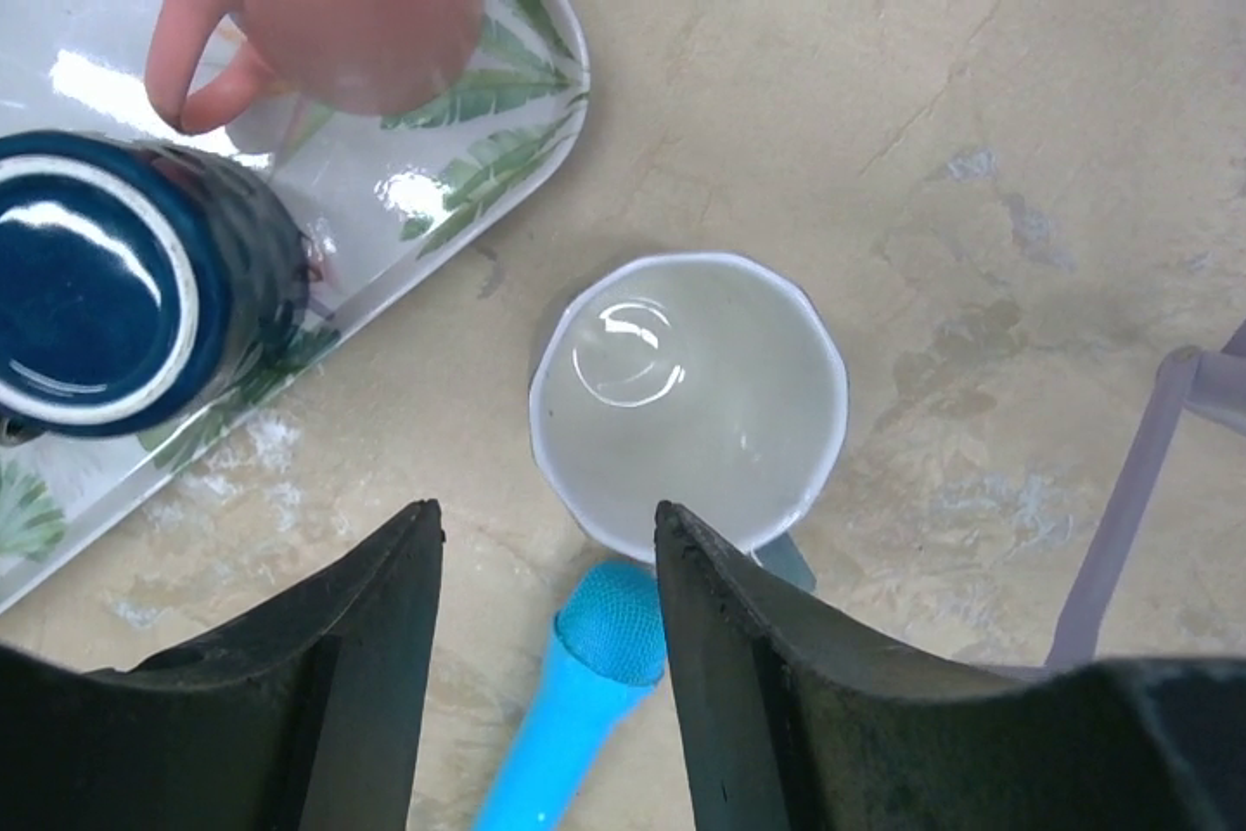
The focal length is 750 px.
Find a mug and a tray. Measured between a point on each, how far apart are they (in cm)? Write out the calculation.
Mug: pixel (109, 258), depth ≈ 19.4 cm
Tray: pixel (395, 186), depth ≈ 27.5 cm
Difference across the image ≈ 7.3 cm
Depth difference = 27.5 - 19.4 = 8.1 cm
Distance = √(difference across the image² + depth difference²) = √(7.3² + 8.1²) = 10.9 cm
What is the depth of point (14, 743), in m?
0.036
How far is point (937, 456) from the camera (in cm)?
31.9
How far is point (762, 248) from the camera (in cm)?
29.3
